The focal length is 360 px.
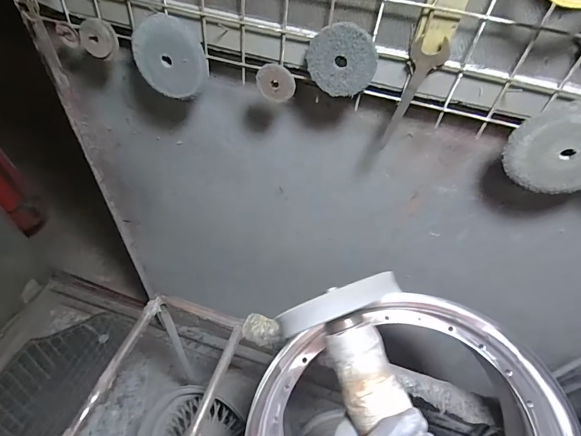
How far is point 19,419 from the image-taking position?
113.1 centimetres

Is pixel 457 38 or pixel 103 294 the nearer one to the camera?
pixel 457 38

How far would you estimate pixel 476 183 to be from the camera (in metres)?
0.590

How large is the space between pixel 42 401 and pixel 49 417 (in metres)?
0.061

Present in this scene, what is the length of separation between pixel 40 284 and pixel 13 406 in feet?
1.346

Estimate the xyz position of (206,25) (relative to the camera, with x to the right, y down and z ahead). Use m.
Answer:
(-0.110, -0.255, 0.476)

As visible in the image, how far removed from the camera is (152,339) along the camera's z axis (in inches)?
51.76

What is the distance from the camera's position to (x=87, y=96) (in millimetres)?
656

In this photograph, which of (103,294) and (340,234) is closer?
(340,234)

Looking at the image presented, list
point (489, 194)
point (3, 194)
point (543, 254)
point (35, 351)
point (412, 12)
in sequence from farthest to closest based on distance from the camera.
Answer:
point (35, 351) > point (3, 194) > point (543, 254) > point (489, 194) > point (412, 12)

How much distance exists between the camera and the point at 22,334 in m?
1.271

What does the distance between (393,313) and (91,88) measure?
2.089 feet

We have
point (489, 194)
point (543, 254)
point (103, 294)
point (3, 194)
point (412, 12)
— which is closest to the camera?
point (412, 12)

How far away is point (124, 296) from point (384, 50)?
134.5 cm

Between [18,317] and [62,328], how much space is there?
152 mm

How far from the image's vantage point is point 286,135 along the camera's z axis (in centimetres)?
62.5

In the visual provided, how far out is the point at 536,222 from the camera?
61.5 cm

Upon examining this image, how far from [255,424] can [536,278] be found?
0.587 meters

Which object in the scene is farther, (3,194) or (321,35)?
(3,194)

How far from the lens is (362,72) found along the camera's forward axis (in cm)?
44.7

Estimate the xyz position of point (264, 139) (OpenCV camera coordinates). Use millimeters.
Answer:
(-47, -140, 641)

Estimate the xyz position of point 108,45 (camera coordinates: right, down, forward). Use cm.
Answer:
(-25.8, -24.5, 51.1)

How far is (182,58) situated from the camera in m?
0.501
